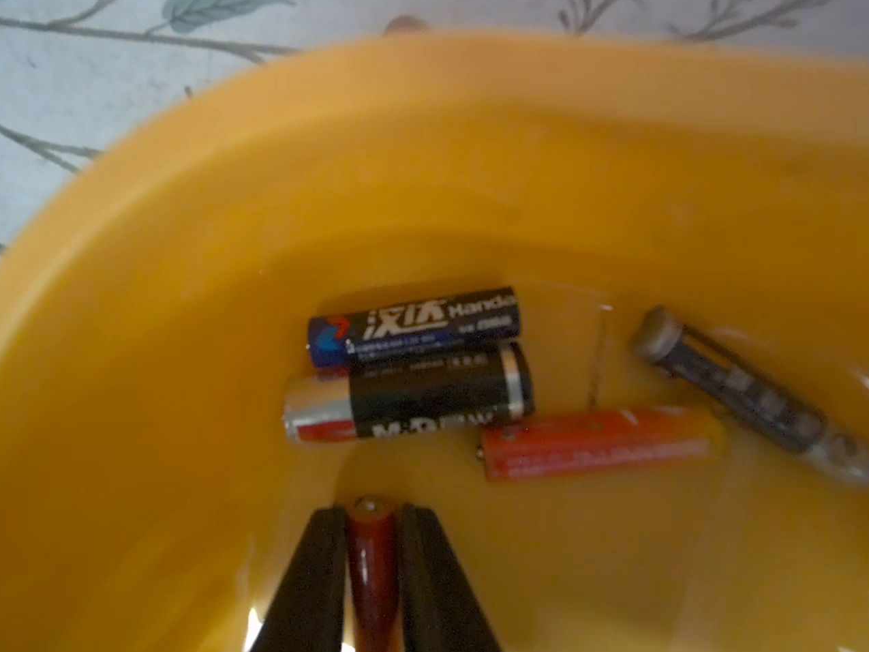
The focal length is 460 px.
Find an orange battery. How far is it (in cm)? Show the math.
Pixel: (600, 443)
Endpoints: (482, 456), (713, 427)
Size in pixels = sqrt((713 - 482)**2 + (456 - 427)**2) = 233 px
Actual size ~ 4.5 cm
Depth = focal length * actual size / size in pixels = 460 * 4.5 / 233 = 8.9 cm
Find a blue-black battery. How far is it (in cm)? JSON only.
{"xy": [413, 324], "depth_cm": 9.2}
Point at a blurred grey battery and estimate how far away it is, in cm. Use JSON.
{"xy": [756, 400], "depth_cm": 8.7}
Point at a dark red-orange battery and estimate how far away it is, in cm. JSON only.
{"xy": [372, 584], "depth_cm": 7.9}
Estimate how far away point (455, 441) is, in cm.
9.9
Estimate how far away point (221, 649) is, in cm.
9.4
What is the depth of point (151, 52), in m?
0.112
